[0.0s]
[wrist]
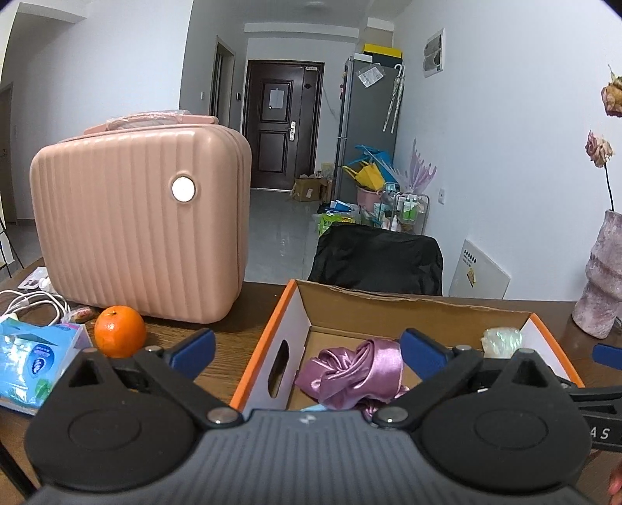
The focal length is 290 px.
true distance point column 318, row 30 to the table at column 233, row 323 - 4.46 metres
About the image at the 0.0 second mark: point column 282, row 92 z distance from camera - 3.93 metres
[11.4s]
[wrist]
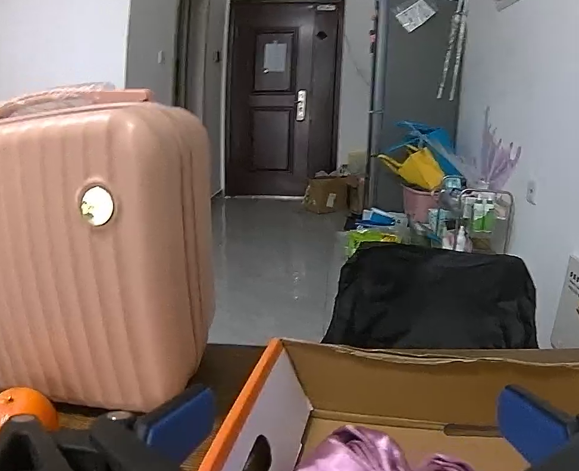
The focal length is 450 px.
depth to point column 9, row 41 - 2.29 metres
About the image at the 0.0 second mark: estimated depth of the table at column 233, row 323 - 0.36 metres
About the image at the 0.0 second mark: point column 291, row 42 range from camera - 3.50 metres
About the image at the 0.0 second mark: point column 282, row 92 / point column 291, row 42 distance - 0.85 metres
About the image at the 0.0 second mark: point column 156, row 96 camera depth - 2.00 metres
